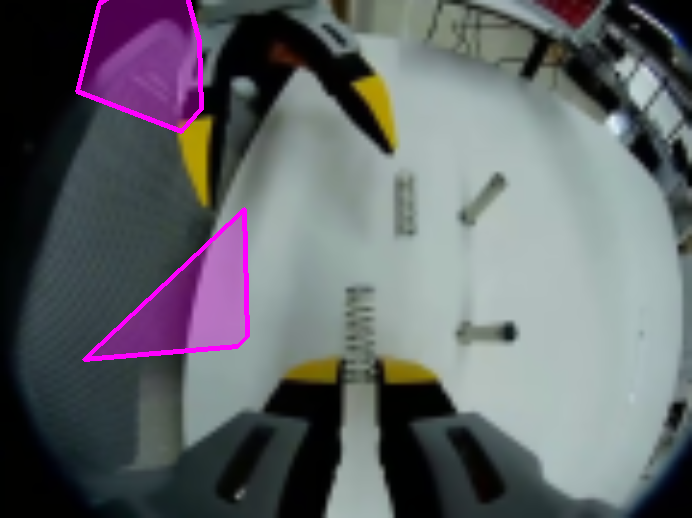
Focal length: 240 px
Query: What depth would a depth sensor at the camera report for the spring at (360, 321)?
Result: Around 16.2 cm
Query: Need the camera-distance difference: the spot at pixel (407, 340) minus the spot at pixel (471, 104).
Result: Around -7.7 cm
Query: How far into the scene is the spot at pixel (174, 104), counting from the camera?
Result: Around 14.8 cm
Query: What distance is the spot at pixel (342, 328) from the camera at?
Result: Around 16.1 cm
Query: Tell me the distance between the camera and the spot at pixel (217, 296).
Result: Around 16.9 cm
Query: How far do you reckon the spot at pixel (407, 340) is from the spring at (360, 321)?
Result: Around 3.6 cm
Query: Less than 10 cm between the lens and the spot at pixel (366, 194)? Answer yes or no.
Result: No
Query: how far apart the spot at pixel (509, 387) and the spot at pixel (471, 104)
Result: Around 32.1 cm
